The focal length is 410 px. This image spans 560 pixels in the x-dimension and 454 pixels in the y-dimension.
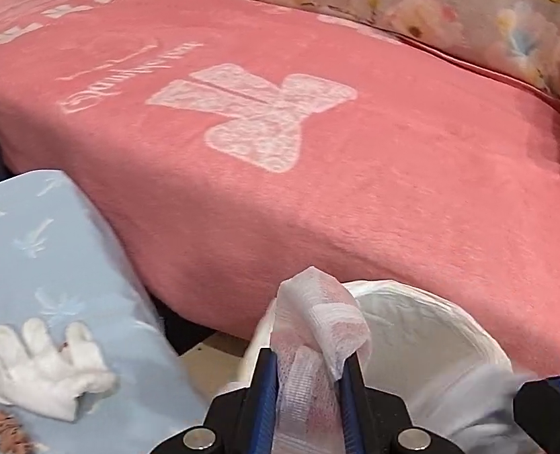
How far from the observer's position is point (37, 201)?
40.3cm

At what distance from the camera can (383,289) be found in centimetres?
37.1

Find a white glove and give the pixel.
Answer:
[43, 371]

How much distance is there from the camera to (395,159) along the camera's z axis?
49.2cm

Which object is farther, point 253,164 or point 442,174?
point 442,174

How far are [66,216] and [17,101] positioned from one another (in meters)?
0.257

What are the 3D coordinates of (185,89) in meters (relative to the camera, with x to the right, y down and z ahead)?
(-0.128, -0.186, 0.527)

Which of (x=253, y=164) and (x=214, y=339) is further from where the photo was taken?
(x=214, y=339)

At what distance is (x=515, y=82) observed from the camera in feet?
2.593

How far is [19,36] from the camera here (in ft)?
2.048

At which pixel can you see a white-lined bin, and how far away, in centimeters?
(436,317), 37.0 centimeters

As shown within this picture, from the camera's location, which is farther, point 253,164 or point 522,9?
point 522,9

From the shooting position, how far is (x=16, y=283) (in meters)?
0.322

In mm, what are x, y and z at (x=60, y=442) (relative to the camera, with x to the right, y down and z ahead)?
(-160, 149, 235)

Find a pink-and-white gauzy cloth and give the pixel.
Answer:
(325,327)

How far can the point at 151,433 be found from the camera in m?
0.256

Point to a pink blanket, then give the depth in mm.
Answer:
(369,172), 462 mm

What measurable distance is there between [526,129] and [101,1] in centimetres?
95.3

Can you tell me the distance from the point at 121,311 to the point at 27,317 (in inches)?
3.45

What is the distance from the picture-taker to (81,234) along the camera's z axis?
0.381 m

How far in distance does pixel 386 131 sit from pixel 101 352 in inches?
17.23
